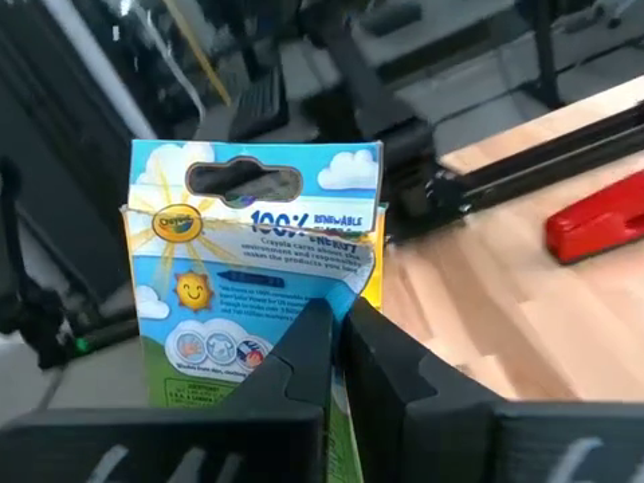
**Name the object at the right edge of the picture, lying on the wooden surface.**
A blurry red object, only partly in view

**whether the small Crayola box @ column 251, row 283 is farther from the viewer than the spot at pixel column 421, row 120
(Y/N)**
N

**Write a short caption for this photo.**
A robot gripper holds up a colourful Crayola box in a workshop-like room.

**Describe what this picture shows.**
A dark gripper grasps a blue, green and yellow Crayola box with a hang-hole at its top, with a wooden work surface, a red object and dark equipment blurred behind it.

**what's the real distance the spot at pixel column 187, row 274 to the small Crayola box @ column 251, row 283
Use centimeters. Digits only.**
1.8

